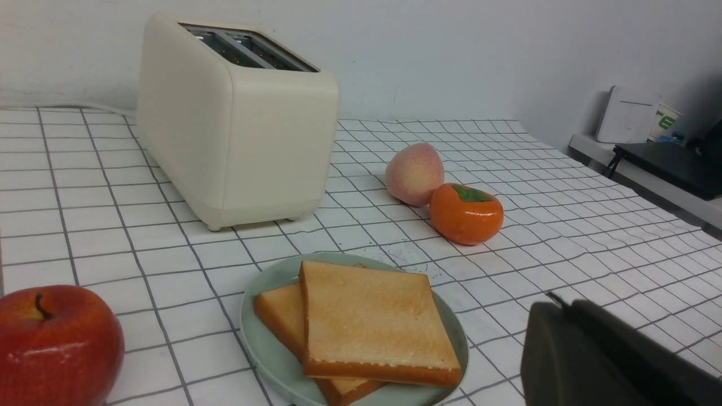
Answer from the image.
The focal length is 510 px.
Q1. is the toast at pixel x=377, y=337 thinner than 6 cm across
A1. No

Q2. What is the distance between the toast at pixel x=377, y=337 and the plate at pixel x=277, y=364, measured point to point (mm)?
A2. 75

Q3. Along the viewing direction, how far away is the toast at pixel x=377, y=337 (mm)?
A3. 376

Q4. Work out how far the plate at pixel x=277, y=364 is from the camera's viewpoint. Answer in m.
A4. 0.367

